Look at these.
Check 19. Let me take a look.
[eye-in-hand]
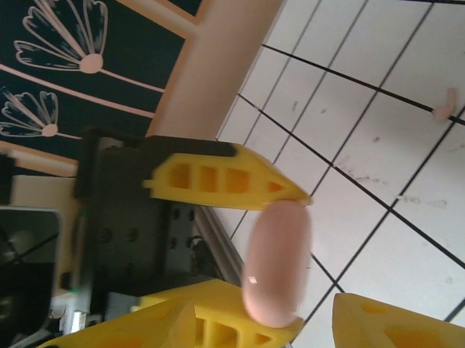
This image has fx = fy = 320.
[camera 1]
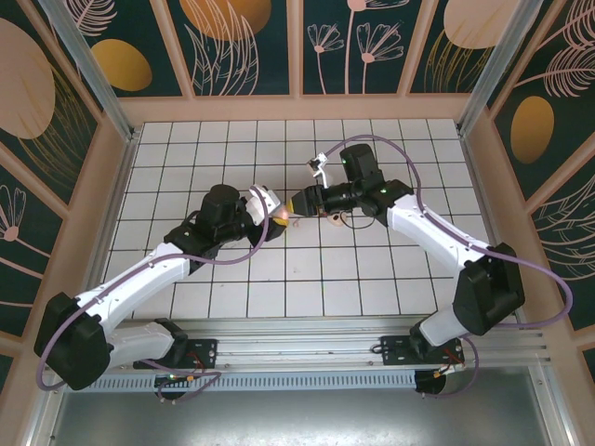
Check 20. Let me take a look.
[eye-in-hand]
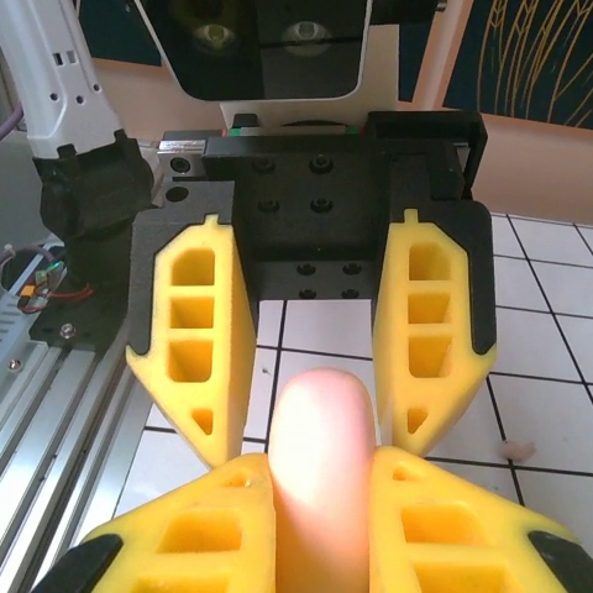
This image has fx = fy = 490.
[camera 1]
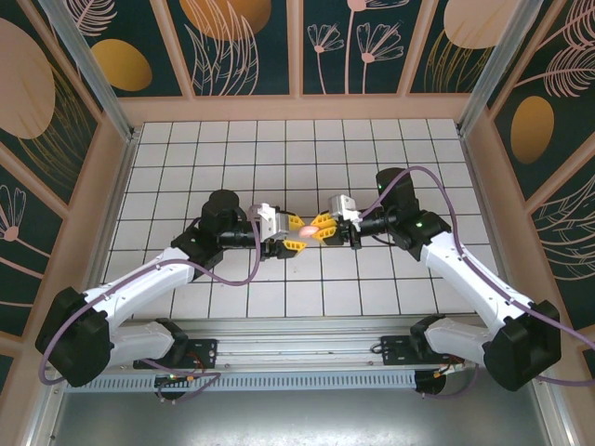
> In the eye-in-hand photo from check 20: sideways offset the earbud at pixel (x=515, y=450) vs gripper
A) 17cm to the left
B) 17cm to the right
B
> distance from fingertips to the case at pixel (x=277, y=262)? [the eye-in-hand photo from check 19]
2cm.
